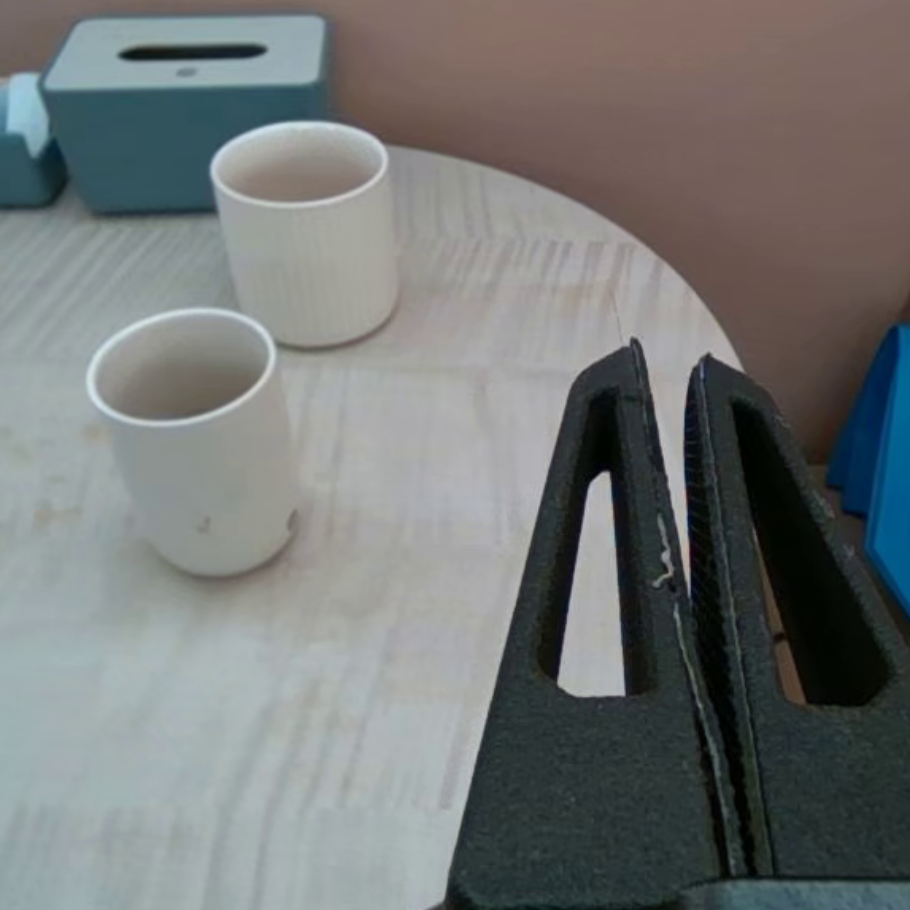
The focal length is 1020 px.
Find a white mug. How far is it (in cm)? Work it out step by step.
Pixel: (181, 375)
Edge pixels: (171, 311), (218, 575)
Size in pixels = √((218 - 171)² + (575 - 311)²) = 268 px
True size ≈ 11.6 cm
Depth = focal length × true size / size in pixels = 1020 × 11.6 / 268 = 44.1 cm
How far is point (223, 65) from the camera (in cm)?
64.5
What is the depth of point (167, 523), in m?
0.424
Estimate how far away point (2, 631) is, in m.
0.433
